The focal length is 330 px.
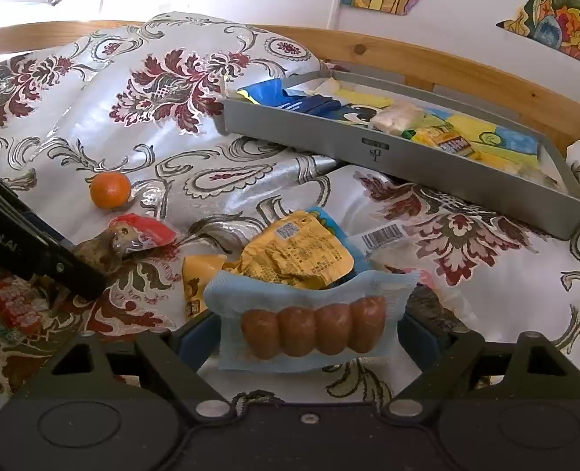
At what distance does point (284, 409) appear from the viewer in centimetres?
5.7

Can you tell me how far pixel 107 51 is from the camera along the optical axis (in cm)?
39.5

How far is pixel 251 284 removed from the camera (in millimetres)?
119

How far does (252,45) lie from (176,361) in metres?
0.460

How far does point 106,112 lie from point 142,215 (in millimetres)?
163

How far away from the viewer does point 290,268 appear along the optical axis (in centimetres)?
19.2

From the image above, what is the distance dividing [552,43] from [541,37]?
2.2 centimetres

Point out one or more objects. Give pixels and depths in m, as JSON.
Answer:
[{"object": "blue sausage pack", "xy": [311, 323], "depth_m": 0.116}, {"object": "egg pack", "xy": [131, 240], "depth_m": 0.208}, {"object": "yellow packet", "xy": [298, 255], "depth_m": 0.198}, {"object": "grey tray", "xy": [394, 152], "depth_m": 0.246}]

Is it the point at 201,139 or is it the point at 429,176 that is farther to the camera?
the point at 201,139

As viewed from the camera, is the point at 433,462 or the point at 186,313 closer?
the point at 433,462

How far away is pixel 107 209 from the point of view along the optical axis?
24.5cm

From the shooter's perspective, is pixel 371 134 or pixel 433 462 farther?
pixel 371 134

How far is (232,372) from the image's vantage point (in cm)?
14.0

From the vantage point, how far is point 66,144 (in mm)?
252

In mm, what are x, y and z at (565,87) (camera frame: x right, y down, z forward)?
(445, -245, 352)

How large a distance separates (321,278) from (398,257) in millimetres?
52

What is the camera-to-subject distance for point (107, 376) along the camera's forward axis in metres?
0.062

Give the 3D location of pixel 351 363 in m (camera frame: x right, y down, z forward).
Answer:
(0.031, 0.065, 0.157)
